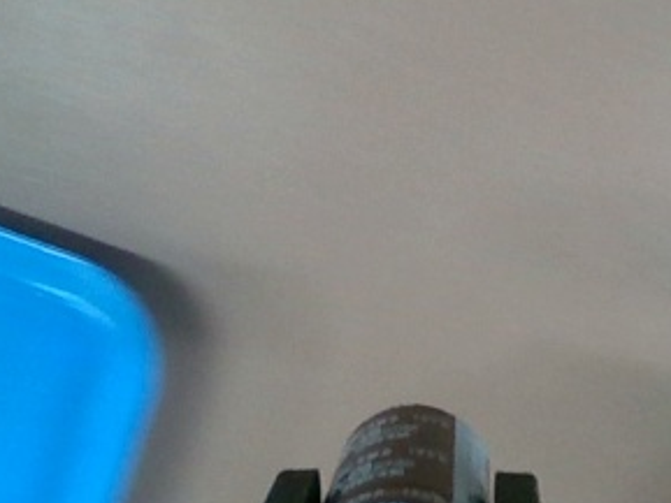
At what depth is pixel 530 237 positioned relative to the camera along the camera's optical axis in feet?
1.02

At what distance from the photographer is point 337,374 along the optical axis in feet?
1.07

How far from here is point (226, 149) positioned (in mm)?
322

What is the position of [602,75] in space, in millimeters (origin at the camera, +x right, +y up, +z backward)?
(93, 62, -303)

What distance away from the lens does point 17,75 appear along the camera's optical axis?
328 mm

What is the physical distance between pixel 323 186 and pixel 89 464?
0.392 ft

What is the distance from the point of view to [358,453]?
0.525ft

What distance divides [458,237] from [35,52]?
0.527 feet

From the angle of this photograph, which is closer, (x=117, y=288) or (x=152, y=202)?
(x=117, y=288)

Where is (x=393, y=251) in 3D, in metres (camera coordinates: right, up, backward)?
(0.021, 0.000, -0.319)

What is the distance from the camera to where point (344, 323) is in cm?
32.4

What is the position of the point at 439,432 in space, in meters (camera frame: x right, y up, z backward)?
(0.019, -0.033, -0.164)

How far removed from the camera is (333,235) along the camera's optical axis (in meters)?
0.32

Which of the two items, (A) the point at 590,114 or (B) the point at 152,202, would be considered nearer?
(A) the point at 590,114

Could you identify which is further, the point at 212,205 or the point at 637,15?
the point at 212,205

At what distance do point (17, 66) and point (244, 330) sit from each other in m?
0.12

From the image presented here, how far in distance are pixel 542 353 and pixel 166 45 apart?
17.1 centimetres

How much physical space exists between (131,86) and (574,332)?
17.8 centimetres

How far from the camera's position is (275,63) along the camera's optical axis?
12.46 inches

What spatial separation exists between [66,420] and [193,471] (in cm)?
4.9

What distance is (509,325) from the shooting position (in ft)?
1.04
